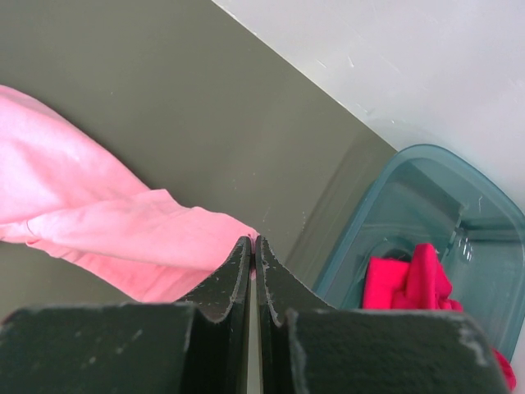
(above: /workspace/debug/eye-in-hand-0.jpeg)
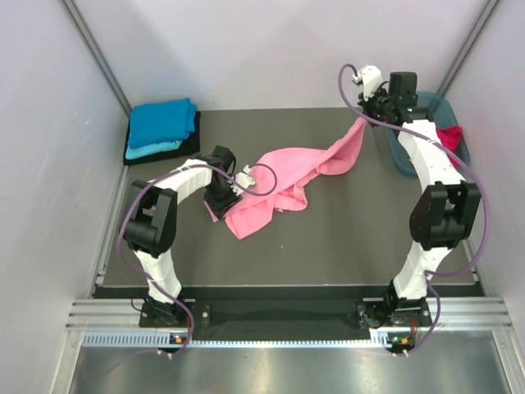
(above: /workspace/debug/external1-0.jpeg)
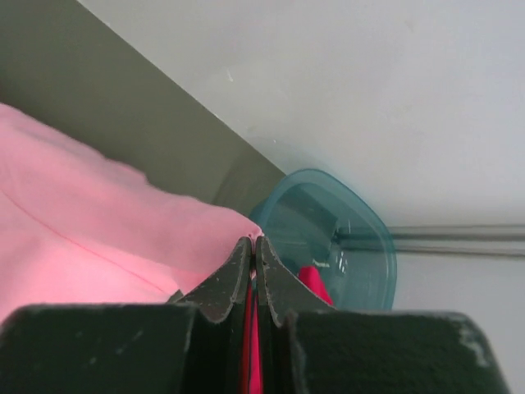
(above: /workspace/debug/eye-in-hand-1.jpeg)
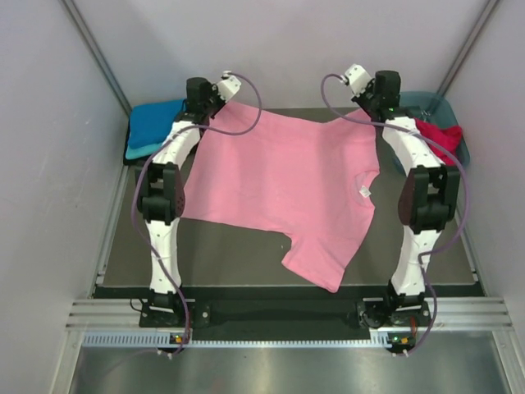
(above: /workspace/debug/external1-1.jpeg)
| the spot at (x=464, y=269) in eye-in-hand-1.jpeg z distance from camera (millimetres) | 393 |
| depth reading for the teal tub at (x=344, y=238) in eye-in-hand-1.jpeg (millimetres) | 504 |
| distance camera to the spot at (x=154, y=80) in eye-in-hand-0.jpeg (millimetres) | 353 |
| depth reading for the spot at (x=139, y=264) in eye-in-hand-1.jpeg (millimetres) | 261 |
